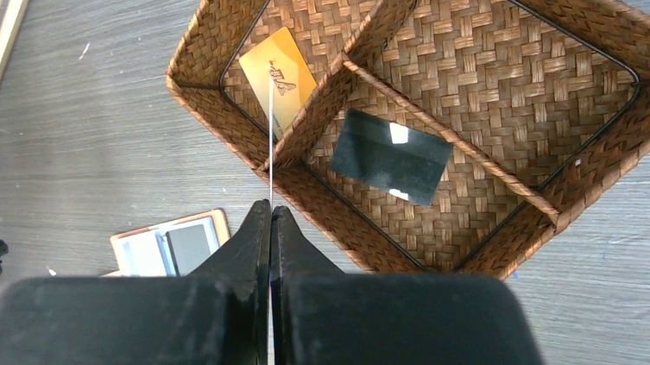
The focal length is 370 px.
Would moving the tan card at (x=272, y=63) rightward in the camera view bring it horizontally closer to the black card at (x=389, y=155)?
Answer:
yes
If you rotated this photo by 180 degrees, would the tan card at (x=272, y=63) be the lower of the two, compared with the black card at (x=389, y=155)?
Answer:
yes
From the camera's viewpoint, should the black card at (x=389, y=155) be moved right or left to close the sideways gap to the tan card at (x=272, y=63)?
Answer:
left
